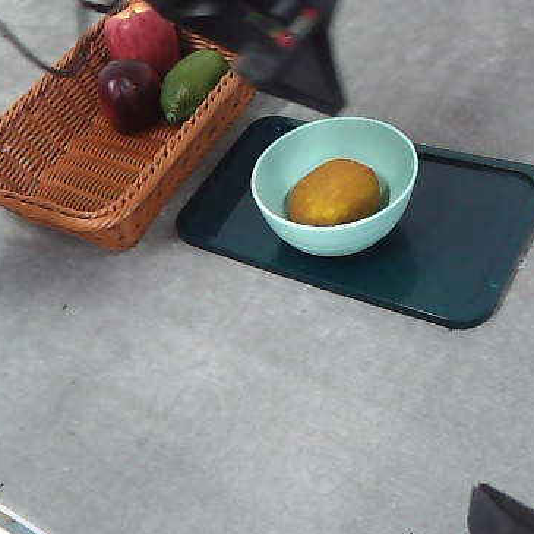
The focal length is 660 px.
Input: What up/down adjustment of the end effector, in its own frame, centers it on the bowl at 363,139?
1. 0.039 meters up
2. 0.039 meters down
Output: 1
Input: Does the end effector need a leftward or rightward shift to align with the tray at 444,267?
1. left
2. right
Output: 2
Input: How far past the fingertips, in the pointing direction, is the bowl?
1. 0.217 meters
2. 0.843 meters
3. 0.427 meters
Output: 3
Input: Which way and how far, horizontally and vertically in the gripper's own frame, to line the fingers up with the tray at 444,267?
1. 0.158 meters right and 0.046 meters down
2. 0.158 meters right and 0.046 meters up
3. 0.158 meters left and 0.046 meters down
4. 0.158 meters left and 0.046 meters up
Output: 1
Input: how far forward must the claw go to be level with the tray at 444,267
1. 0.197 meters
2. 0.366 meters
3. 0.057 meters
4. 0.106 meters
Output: 2
